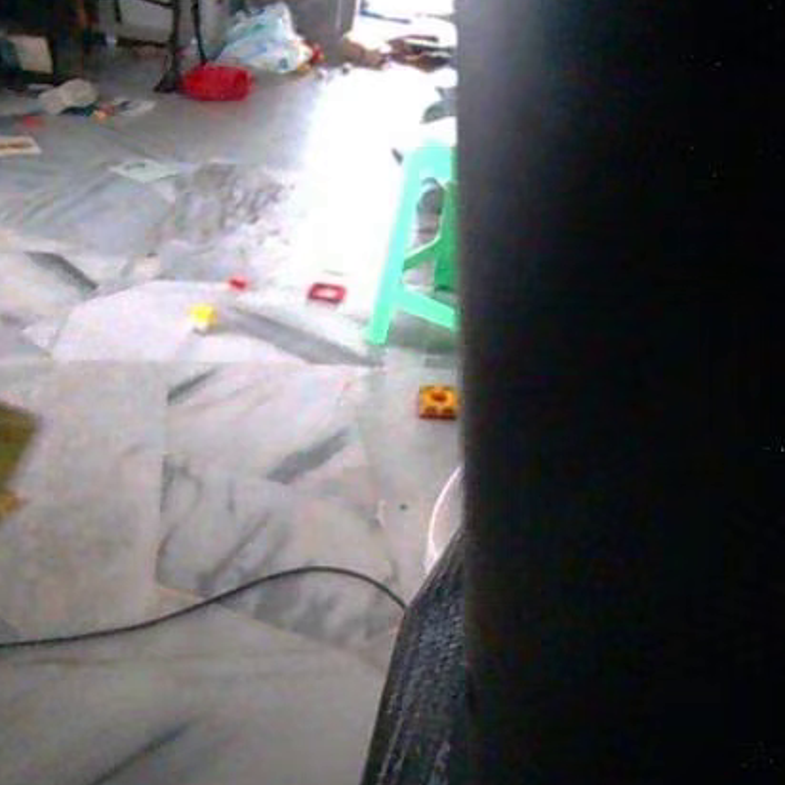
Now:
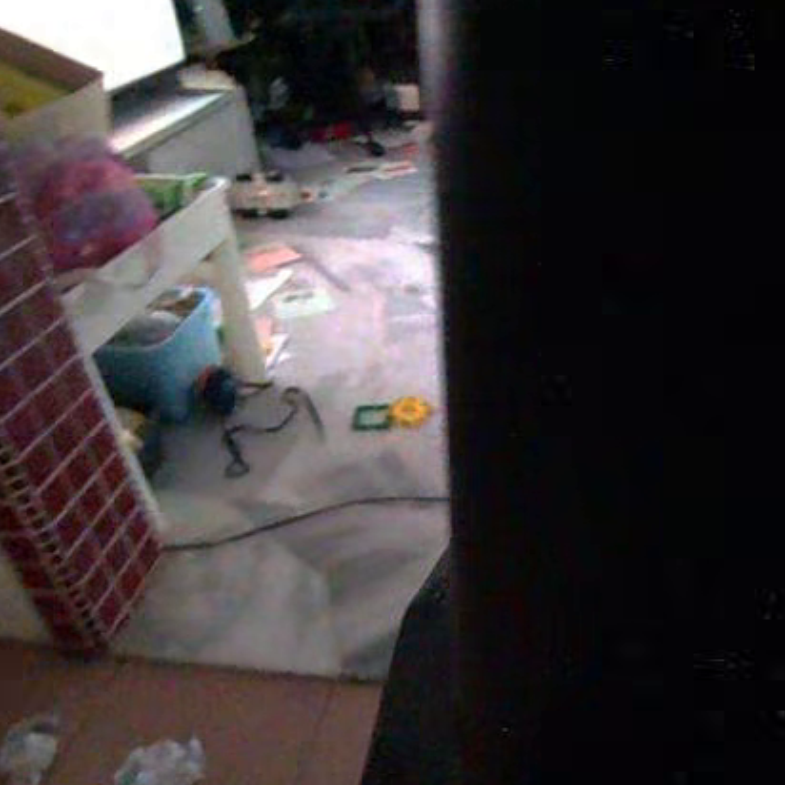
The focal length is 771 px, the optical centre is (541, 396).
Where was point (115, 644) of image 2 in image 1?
out of view
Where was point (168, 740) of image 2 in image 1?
out of view
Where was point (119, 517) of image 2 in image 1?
out of view
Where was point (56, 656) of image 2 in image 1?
out of view
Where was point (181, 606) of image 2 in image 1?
out of view
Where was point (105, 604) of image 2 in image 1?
out of view
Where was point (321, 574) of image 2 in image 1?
out of view
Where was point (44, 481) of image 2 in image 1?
out of view
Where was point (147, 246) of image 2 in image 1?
out of view
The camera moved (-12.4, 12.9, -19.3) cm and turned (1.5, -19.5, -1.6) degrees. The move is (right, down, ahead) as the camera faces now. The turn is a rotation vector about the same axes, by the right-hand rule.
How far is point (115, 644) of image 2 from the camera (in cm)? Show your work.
Match in image 1: out of view, so can't triangulate
Estimated depth: about 96.0 cm
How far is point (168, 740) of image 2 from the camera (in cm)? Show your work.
Match in image 1: out of view, so can't triangulate
Estimated depth: about 85.0 cm
